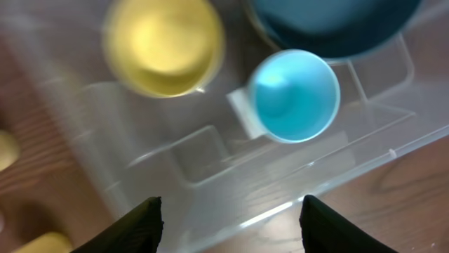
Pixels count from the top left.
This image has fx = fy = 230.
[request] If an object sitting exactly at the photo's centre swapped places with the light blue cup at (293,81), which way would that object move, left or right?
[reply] right
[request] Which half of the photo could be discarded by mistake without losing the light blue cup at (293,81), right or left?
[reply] left
